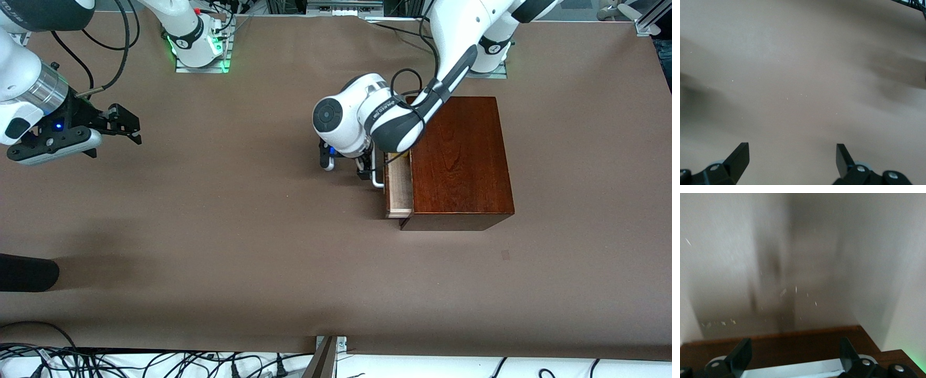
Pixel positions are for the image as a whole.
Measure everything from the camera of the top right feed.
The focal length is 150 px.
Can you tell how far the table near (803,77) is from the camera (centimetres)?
approx. 55.3 centimetres

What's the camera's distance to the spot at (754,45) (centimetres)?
approx. 54.8 centimetres

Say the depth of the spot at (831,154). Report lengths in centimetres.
approx. 57.8 centimetres

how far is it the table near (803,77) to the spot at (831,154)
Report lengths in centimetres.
approx. 31.9 centimetres

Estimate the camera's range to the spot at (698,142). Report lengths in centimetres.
approx. 59.3 centimetres

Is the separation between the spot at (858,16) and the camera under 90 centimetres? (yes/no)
yes

